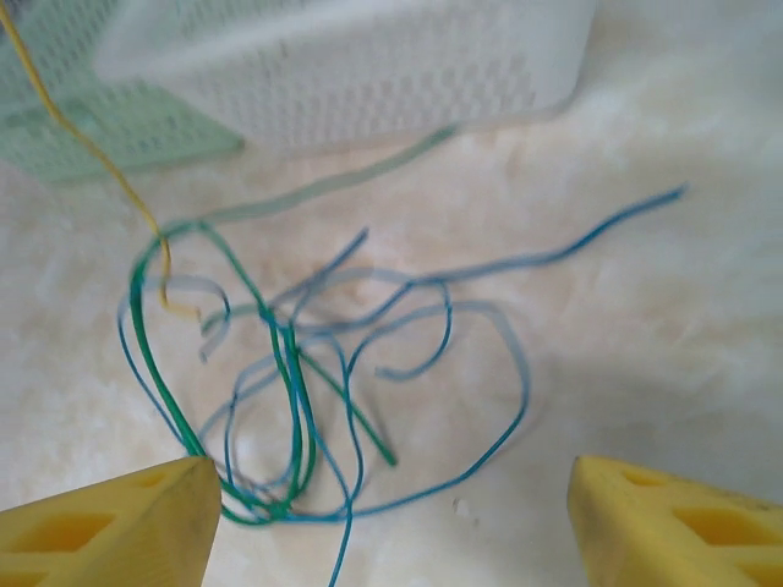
[request] is the pale mint-green perforated plastic basket at <142, 127> left or right of the white basket at <297, 73> in this picture?
A) left
B) right
[reply] A
[request] Would getting the white basket at <297, 73> to the pale mint-green perforated plastic basket at <142, 127> involve moving it closer to the camera or farther from the camera?
A) closer
B) farther
[reply] B
